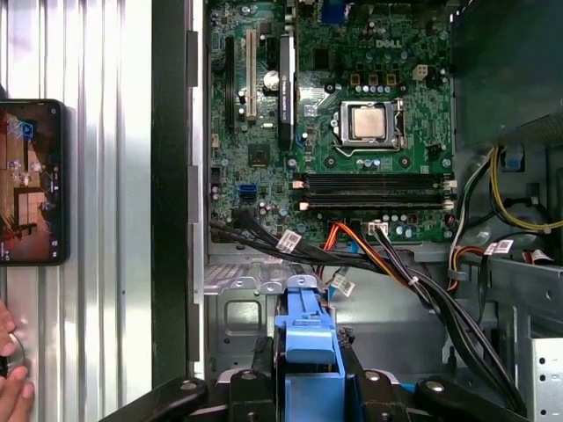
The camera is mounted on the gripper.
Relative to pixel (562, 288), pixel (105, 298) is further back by 13 cm.
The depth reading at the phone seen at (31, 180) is 34 cm.
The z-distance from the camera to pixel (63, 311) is 35 cm.
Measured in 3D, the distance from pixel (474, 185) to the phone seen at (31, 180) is 44 cm.
